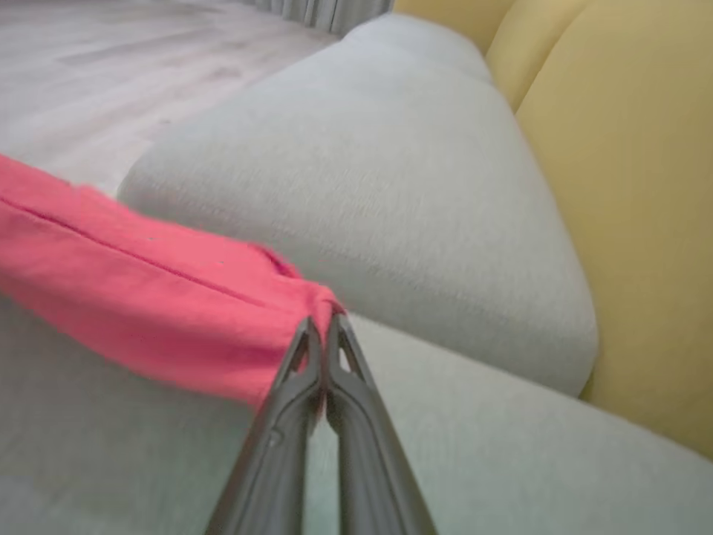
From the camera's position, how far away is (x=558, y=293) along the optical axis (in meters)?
0.402

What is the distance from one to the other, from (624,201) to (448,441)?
0.468m

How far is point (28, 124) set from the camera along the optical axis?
916 mm

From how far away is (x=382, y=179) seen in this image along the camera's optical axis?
427 millimetres

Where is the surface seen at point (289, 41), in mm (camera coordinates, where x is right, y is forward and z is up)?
(-437, 2422, 1450)

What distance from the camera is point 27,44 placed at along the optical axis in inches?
51.22

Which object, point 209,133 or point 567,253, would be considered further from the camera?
point 567,253

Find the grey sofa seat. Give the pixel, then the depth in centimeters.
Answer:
(363,185), 40.9 centimeters

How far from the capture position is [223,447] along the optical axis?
0.144 m

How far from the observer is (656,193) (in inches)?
18.20

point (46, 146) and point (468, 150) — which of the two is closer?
point (468, 150)

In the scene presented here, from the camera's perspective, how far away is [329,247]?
0.356 metres

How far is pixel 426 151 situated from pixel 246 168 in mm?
253

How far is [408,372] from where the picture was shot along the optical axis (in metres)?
0.226

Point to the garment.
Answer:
(67,252)

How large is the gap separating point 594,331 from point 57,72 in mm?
1682

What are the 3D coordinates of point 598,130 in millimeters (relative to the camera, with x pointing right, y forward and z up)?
(404, 665, 229)

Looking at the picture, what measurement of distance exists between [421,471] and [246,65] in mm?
2037

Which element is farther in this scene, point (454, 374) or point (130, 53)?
point (130, 53)
